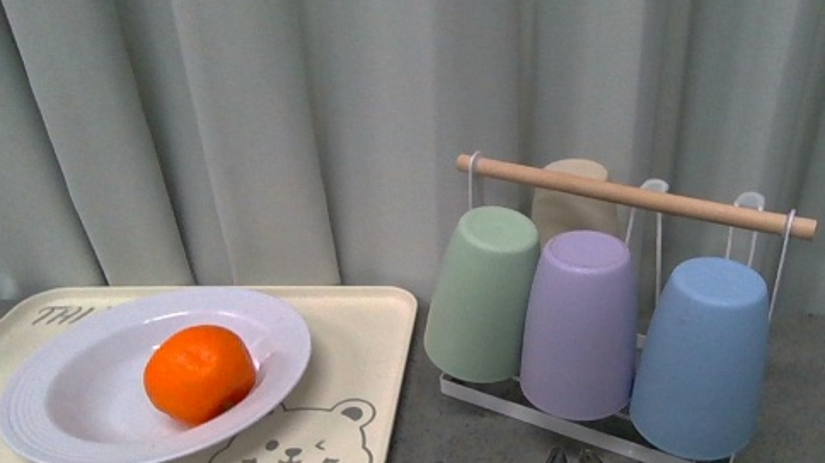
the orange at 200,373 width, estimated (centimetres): 7.7
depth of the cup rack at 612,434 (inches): 19.2
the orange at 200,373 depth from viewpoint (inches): 19.2
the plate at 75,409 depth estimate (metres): 0.519
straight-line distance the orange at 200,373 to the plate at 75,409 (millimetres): 120
